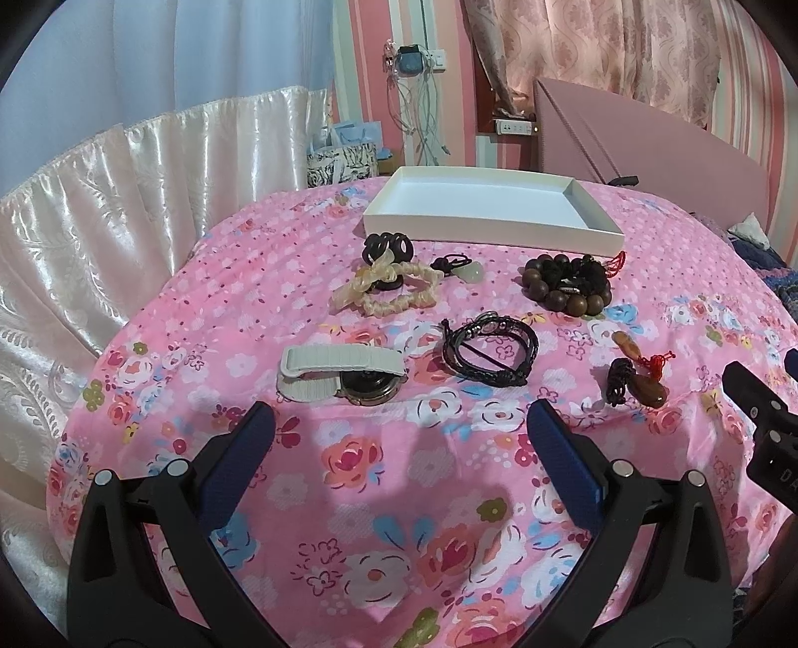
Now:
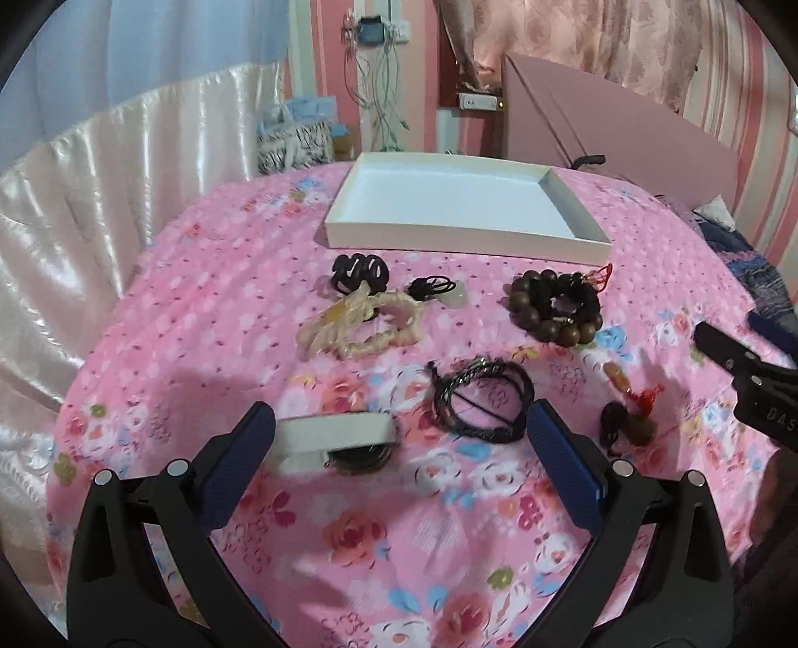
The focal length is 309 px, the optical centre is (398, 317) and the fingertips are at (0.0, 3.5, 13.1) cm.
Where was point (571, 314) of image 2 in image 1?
[578, 285]
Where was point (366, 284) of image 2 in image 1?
[391, 252]
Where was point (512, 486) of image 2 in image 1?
[511, 423]
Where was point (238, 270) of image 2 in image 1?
[284, 254]
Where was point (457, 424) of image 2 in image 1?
[463, 367]
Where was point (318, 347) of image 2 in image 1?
[345, 302]
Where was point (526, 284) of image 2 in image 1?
[539, 265]
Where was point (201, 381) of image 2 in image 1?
[239, 327]
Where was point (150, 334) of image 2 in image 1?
[200, 295]
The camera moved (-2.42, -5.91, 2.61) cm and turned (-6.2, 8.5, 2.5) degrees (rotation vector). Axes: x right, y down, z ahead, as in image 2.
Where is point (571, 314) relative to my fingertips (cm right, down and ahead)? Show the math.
In image 1: (578, 285)
Lens distortion: too large to triangulate
Depth ≈ 23.3 cm
Right of the camera ≈ 14.6 cm
Down from the camera ≈ -0.3 cm
Offset = (right, down, depth) - fingertips = (14.6, -0.3, 23.3) - (0.0, 3.5, 13.1) = (14.6, -3.8, 10.2) cm
Would closing now pinch that exact spot? no
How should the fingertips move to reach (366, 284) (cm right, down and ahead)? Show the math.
In image 1: (391, 252)
Lens distortion: small
Corrected for the turn = (391, 252) rotated by (6.2, -8.5, -2.5) degrees = (340, 216)
Parallax in y = 216 - 284 = -68 px
Pixels from centre = 216 - 317 = -101 px
Depth = (focal length × move down - pixels from centre × move ahead) / parallax = (309 × (-5.91) - (-101) × 2.61) / (-68) = (-1826.19 - (-263.61)) / (-68) = -1562.58 / (-68) = 23.0 cm
Right of the camera = (x - centre x) × depth / focal length = (366 - 398) × 23.0 / 309 = -2.4 cm
Down from the camera = (y - centre y) × depth / focal length = (284 - 317) × 23.0 / 309 = -2.5 cm
Offset = (right, down, depth) - fingertips = (-2.4, -2.5, 23.0) - (0.0, 3.5, 13.1) = (-2.4, -6.0, 9.9) cm
Would closing now pinch that exact spot? no
